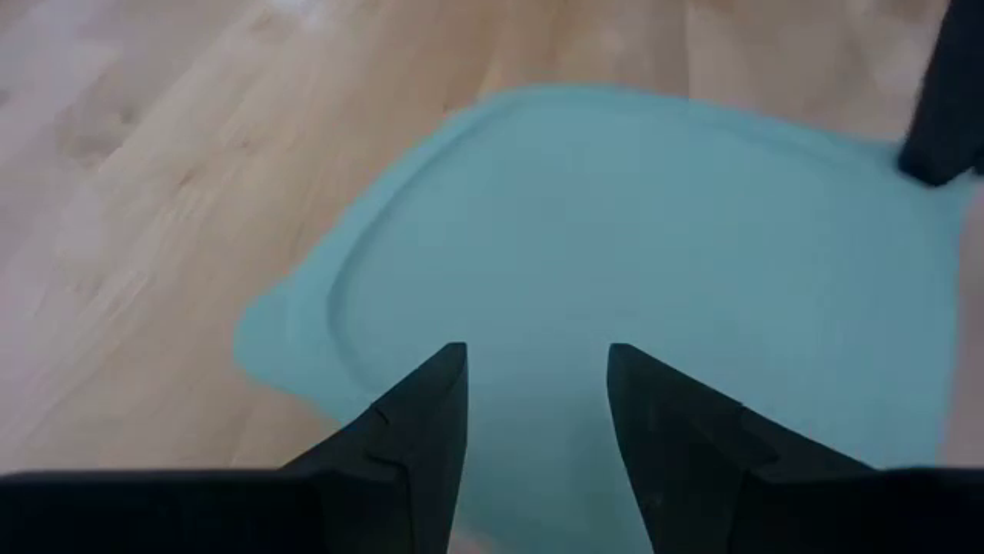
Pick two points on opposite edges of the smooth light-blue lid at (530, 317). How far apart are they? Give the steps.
Real span ~ 31.2 cm
Edge pixels: (274, 287), (953, 368)
Span in the image = sqrt((953 - 274)**2 + (368 - 287)**2) = 684 px
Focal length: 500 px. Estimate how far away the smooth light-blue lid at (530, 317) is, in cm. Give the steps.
Distance = focal length * real span / span in the image = 500 * 31.2 / 684 = 22.8 cm
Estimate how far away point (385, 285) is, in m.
0.227
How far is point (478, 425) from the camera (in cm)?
19.4
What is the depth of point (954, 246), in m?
0.267
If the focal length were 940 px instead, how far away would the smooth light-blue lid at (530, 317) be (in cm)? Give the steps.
Distance = focal length * real span / span in the image = 940 * 31.2 / 684 = 42.9 cm
